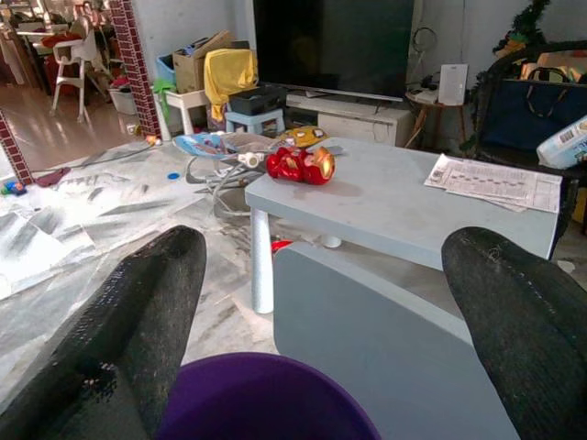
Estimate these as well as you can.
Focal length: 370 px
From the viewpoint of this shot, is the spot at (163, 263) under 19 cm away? Yes
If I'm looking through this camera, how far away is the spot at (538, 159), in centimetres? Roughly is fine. 125 cm
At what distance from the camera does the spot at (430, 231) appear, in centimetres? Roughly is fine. 80 cm
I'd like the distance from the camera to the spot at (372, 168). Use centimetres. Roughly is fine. 107 cm
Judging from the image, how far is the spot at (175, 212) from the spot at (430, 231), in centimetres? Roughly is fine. 133 cm
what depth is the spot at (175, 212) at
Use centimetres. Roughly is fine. 181 cm
